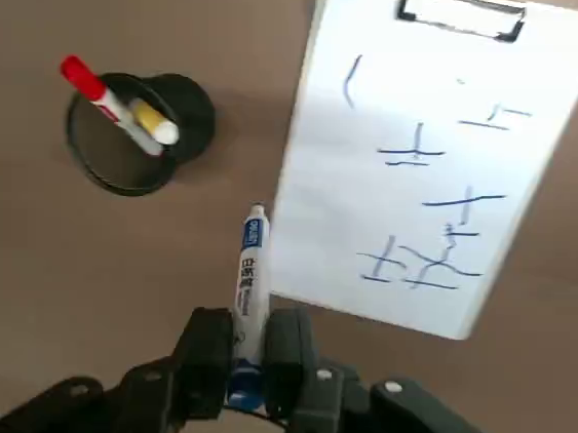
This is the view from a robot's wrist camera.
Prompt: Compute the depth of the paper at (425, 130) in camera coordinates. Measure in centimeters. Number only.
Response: 34.1

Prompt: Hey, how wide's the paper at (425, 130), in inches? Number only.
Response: 8.6

